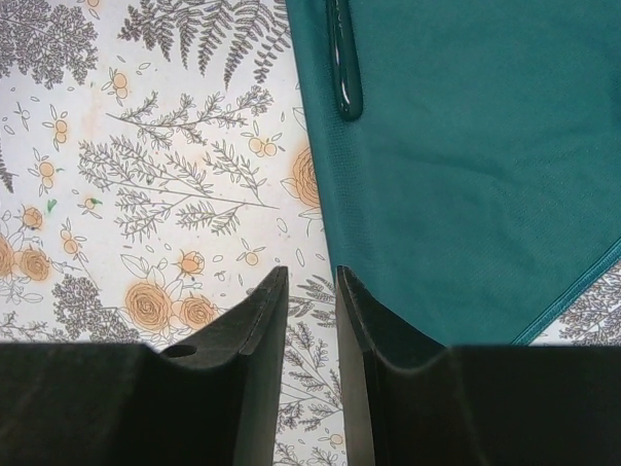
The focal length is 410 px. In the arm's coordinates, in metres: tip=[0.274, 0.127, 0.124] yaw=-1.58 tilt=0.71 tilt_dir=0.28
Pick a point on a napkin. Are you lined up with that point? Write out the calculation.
Napkin: at (482, 187)
Spot straight below the gripper: (355, 220)
Error right in the image ≈ 0.074 m
Error up in the image ≈ 0.023 m
Image right, in the arm's axes = (cos(yaw), sin(yaw)) = (cos(-1.58), sin(-1.58)) = (-0.009, -1.000)
Image up, in the arm's axes = (-sin(yaw), cos(yaw)) = (1.000, -0.009)
Move = error right × image right + error up × image up = 0.074 × (-0.009, -1.000) + 0.023 × (1.000, -0.009) = (0.022, -0.074) m
Goal = tip + move = (0.274, 0.127) + (0.022, -0.074) = (0.296, 0.053) m
Length of the move = √(0.022² + (-0.074)²) = 0.077 m
Lined up (within 0.02 m)? 0.077 ≥ 0.02, so no
